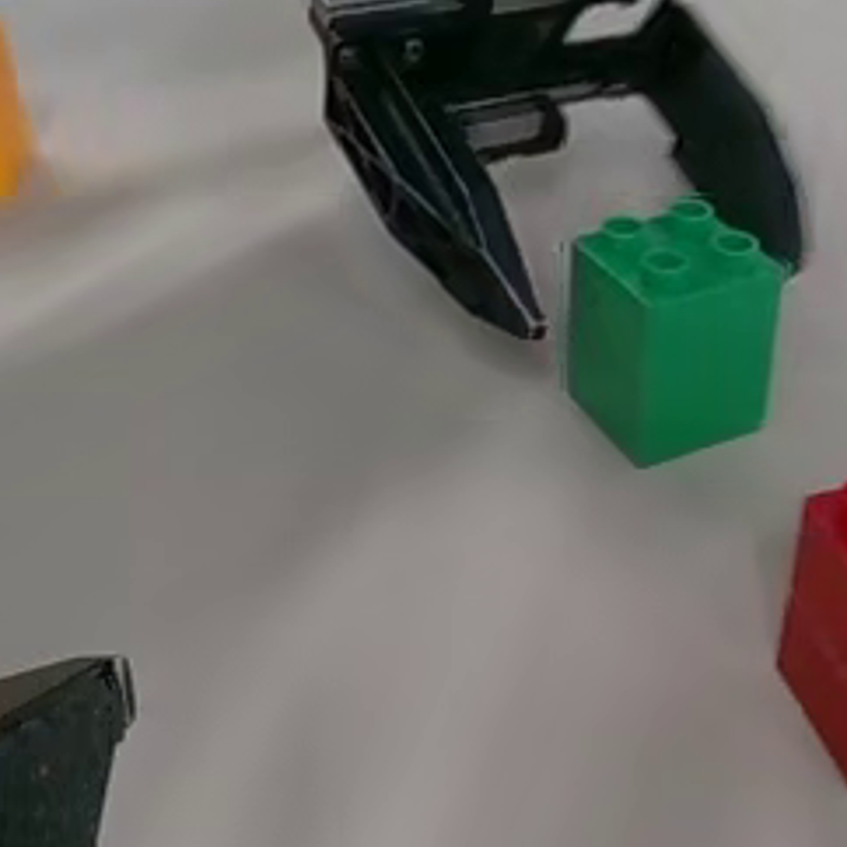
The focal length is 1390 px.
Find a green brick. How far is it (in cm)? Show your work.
Location: (677, 292)
Opposite edges: (665, 455), (685, 200)
Span in the image = √((685 - 665)² + (455 - 200)²) = 256 px
Real span ≈ 5.1 cm
Distance = focal length × real span / span in the image = 1390 × 5.1 / 256 = 27.7 cm
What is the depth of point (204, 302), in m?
0.354
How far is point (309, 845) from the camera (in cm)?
22.3
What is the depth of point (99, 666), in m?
0.102
